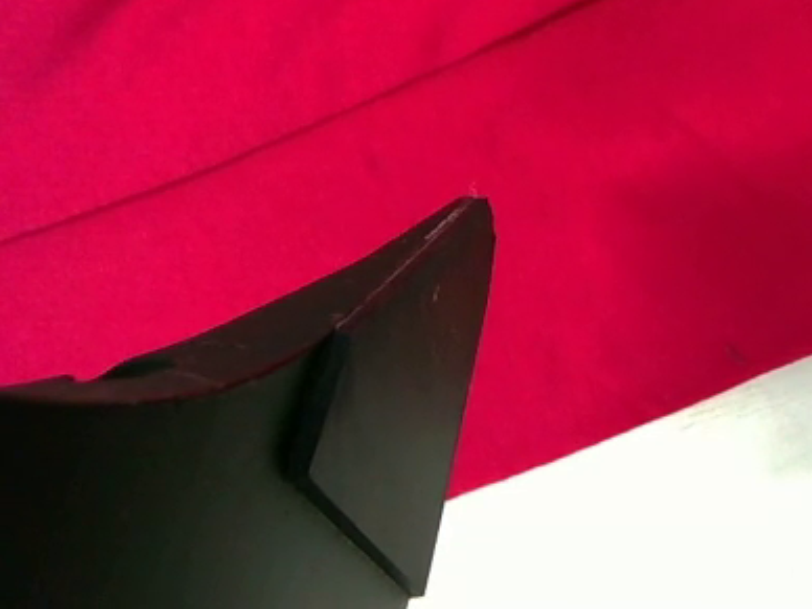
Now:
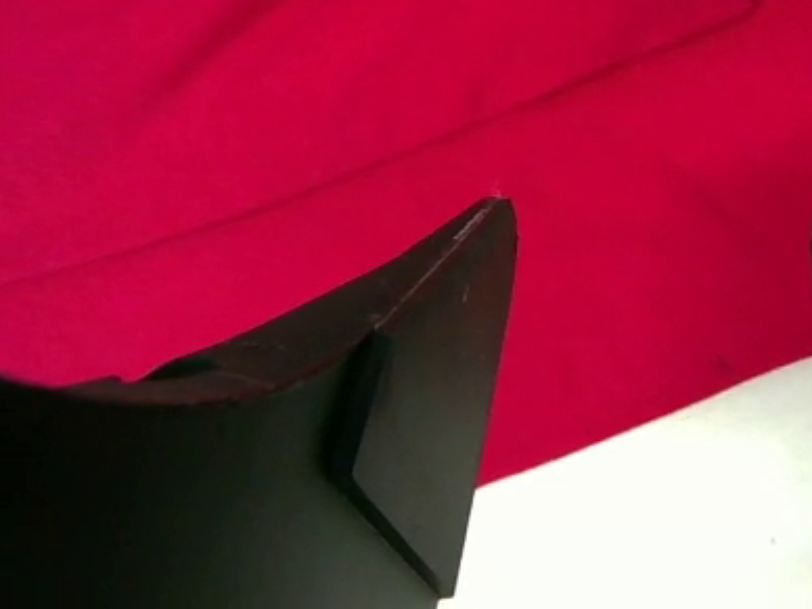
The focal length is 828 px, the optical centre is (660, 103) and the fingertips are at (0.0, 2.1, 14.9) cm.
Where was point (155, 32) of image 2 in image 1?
out of view
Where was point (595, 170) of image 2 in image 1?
[578, 126]
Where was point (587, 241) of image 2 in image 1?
[571, 212]
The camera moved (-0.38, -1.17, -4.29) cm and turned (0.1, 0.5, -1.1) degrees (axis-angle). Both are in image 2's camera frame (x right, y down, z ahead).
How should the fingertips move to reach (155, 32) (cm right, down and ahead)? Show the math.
In image 1: out of view, so can't triangulate
Depth ≈ 23.0 cm
Right of the camera ≈ -14.2 cm
Down from the camera ≈ -2.0 cm
Offset = (right, down, depth) - fingertips = (-14.2, -2.0, 23.0) - (0.0, 2.1, 14.9) = (-14.2, -4.1, 8.1) cm
Is that point where the fingertips would close? no
